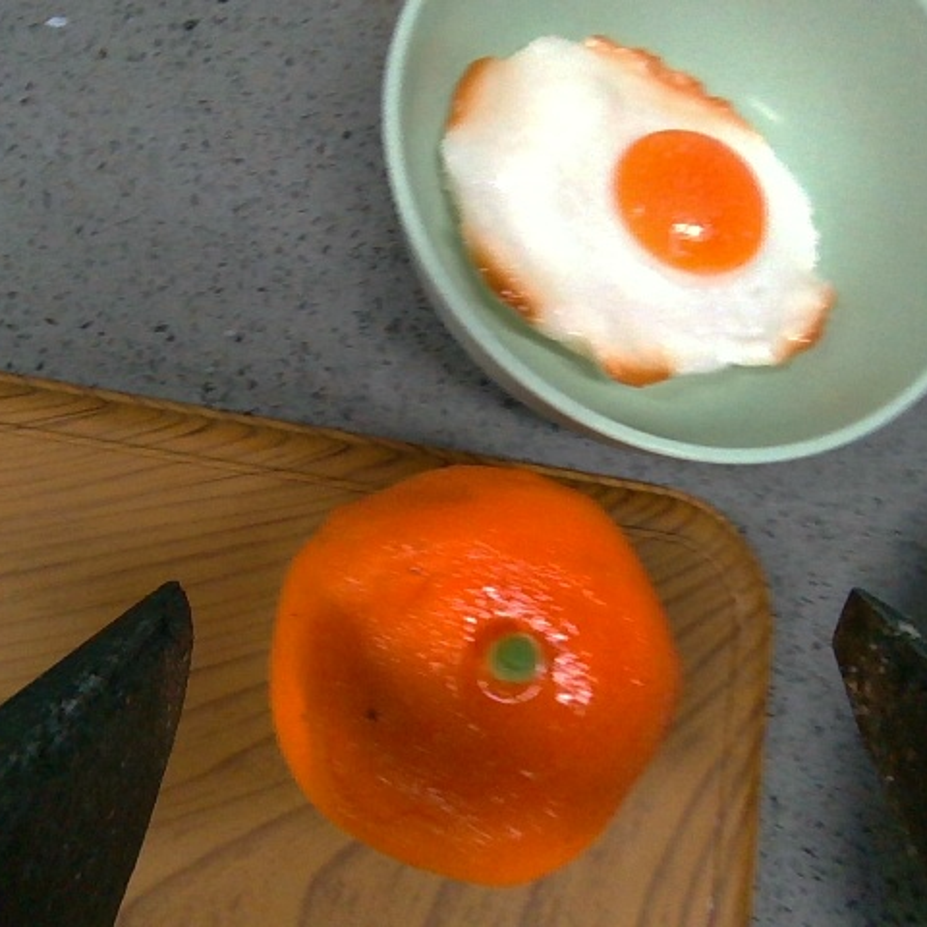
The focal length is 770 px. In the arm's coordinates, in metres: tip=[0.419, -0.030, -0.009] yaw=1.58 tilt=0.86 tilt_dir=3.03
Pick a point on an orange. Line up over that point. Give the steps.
Orange: at (474, 667)
Spot straight below the gripper: (492, 627)
Error right in the picture ≈ -0.002 m
Error up in the picture ≈ -0.006 m
Picture right, in the arm's axes = (cos(yaw), sin(yaw)) = (cos(1.58), sin(1.58)) = (-0.009, 1.000)
Picture up, in the arm's axes = (-sin(yaw), cos(yaw)) = (-1.000, -0.009)
Move = error right · picture right + error up · picture up = -0.002 · (-0.009, 1.000) + (-0.006) · (-1.000, -0.009) = (0.006, -0.002) m
Target = tip + move = (0.419, -0.030) + (0.006, -0.002) = (0.425, -0.032) m
Distance to move = √(0.006² + (-0.002)²) = 0.006 m
Lined up to begin with (within 0.02 m)? 0.006 < 0.02, so yes
